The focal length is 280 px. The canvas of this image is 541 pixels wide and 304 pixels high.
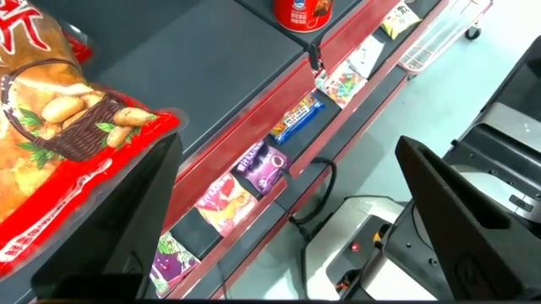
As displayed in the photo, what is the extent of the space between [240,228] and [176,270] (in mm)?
160

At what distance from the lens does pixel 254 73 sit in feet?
0.950

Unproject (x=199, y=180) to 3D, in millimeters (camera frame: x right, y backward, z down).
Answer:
(-65, -265, 20)

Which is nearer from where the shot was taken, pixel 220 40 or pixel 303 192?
pixel 220 40

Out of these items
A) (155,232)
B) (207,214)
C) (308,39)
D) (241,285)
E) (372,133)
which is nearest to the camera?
(155,232)

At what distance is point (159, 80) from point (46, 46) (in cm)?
9.5

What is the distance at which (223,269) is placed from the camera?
37.83 inches

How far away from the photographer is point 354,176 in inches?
47.19

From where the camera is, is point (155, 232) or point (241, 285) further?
point (241, 285)

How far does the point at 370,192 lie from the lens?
3.882 feet

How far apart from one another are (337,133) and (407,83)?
0.514 metres

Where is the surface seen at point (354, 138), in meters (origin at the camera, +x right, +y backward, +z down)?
(0.365, -1.181, -0.084)

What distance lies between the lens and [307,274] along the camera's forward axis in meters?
0.888

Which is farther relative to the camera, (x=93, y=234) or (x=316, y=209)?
(x=316, y=209)

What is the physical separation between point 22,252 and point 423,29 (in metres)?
1.111

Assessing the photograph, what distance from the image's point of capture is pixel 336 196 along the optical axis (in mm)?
1163

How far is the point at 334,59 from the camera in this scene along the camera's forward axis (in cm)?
32.6

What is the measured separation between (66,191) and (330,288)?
0.841 m

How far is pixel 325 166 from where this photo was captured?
1116mm

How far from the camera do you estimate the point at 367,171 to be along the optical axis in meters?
1.210

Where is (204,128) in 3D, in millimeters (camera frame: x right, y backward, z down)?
(-60, -265, -28)

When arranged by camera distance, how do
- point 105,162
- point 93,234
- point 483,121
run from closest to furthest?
point 93,234, point 105,162, point 483,121

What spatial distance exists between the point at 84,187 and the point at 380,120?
1275mm
